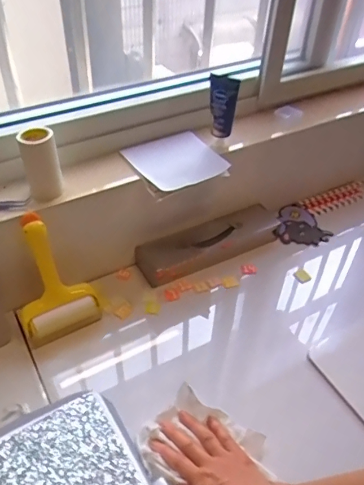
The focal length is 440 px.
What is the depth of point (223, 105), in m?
0.75
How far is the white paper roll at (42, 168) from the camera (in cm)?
67.5
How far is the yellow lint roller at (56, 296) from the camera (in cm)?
70.8
